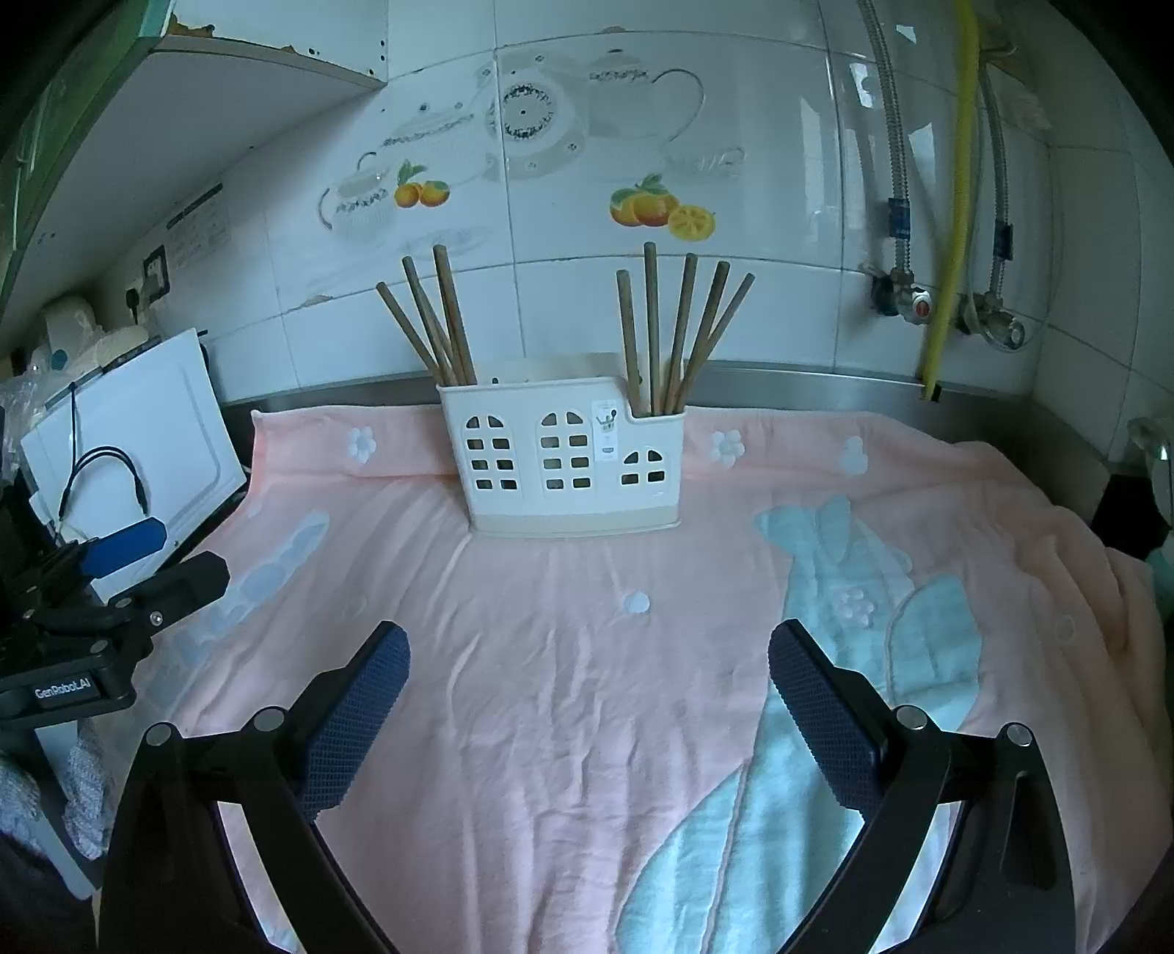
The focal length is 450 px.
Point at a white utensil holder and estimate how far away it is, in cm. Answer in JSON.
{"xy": [552, 452], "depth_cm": 35.5}
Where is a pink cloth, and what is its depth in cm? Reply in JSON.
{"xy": [556, 730], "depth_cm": 24.1}
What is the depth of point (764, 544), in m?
0.367
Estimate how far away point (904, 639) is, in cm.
25.9
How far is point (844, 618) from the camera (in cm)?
28.7
